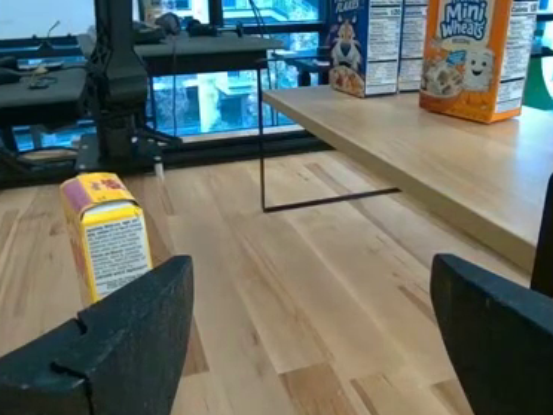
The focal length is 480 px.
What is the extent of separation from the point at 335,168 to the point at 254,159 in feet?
0.439

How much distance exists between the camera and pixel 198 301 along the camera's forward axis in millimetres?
421

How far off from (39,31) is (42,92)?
2467mm

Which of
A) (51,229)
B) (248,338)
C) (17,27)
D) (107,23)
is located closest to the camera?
(248,338)

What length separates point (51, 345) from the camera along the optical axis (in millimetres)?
66

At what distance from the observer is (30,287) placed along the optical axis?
446 millimetres

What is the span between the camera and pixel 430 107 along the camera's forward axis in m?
0.415

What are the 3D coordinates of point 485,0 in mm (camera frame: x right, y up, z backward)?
(153, 152, -348)

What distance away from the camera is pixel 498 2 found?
340mm

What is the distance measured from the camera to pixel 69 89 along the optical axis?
3.466 ft

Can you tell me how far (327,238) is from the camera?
526 mm

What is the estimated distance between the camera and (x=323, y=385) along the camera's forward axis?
0.328m

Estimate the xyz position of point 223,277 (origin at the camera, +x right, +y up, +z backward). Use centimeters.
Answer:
(-5.0, -6.6, -45.7)

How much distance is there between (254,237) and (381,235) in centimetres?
13.8

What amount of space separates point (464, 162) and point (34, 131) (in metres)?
0.952

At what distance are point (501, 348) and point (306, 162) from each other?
693 mm

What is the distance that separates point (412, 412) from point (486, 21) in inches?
10.93

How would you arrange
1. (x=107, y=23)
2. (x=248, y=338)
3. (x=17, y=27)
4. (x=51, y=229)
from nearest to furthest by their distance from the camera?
(x=248, y=338), (x=51, y=229), (x=107, y=23), (x=17, y=27)

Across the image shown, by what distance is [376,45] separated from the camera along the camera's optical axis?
0.460 meters

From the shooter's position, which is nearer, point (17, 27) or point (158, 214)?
point (158, 214)

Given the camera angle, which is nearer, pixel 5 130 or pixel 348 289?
pixel 348 289

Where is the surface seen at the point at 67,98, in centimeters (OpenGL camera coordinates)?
(-43.8, 22.8, -99.6)

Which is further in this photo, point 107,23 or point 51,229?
point 107,23
